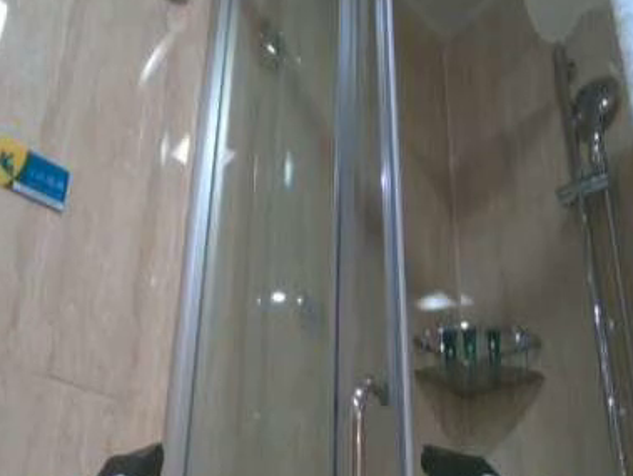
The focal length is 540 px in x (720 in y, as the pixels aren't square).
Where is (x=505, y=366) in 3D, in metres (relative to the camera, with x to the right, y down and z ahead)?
(0.452, 0.235, 1.350)

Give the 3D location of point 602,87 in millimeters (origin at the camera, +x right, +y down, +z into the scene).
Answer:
(672, -265, 1375)

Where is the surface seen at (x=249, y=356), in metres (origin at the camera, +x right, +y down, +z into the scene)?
(-0.103, 0.134, 0.811)

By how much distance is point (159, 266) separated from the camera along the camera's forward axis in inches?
38.13

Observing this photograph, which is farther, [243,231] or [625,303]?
[625,303]

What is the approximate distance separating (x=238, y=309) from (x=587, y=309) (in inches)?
33.82

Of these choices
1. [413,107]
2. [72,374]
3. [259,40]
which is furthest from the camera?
[413,107]

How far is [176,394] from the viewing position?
90.5cm

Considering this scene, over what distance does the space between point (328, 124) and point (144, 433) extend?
18.80 inches

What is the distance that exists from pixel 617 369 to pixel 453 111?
31.86 inches

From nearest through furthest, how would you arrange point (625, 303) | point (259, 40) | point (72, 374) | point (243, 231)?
point (72, 374) → point (243, 231) → point (259, 40) → point (625, 303)

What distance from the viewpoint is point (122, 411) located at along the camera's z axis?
0.849 meters

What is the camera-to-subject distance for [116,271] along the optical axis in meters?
0.907

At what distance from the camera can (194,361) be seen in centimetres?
92.3

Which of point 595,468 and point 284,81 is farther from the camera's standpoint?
point 595,468

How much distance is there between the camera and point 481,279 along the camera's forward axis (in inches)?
61.19

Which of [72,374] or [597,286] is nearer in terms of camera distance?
[72,374]

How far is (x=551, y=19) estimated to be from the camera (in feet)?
2.473

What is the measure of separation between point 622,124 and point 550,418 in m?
0.539

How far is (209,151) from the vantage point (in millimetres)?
1081

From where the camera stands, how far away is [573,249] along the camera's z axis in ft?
4.476

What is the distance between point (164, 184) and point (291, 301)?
38.6 centimetres

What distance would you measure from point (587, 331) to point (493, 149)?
505mm
